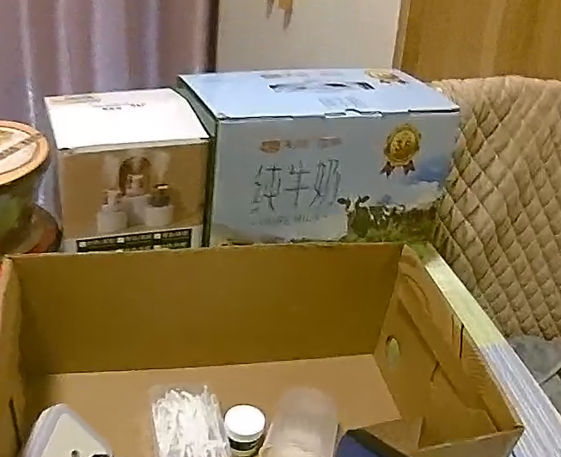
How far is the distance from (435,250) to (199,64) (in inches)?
34.78

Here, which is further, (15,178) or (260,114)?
(260,114)

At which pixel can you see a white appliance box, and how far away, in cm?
(130,182), 54.1 cm

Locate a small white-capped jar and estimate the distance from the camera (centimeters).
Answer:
[246,427], 47.1 centimeters

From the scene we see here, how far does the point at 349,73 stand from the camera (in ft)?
2.27

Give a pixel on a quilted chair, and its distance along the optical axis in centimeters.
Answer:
[529, 216], 88.4 centimeters

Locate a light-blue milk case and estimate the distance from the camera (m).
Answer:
(323, 164), 0.607 m

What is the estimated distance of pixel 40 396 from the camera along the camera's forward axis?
0.50m

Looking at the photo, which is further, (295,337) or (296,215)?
(296,215)

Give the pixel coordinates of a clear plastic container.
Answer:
(301, 427)

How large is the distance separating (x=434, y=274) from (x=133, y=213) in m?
0.37

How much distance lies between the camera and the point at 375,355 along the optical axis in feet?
1.98

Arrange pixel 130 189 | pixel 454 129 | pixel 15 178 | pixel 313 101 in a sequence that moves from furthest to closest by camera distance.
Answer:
pixel 454 129 > pixel 313 101 > pixel 130 189 > pixel 15 178

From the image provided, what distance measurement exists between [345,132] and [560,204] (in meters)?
0.47

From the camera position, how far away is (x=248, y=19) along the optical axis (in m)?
1.24

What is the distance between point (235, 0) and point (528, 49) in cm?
69.2

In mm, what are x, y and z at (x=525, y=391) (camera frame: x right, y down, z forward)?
(251, 153, 594)

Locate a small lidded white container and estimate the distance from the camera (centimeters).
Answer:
(61,454), 40.0 centimeters

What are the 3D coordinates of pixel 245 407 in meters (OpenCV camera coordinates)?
(-0.025, 0.138, 0.485)

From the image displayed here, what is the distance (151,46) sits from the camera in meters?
1.50

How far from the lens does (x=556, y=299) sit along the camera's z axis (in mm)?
971

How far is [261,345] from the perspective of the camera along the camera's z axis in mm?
563

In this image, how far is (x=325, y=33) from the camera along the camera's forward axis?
3.096 ft
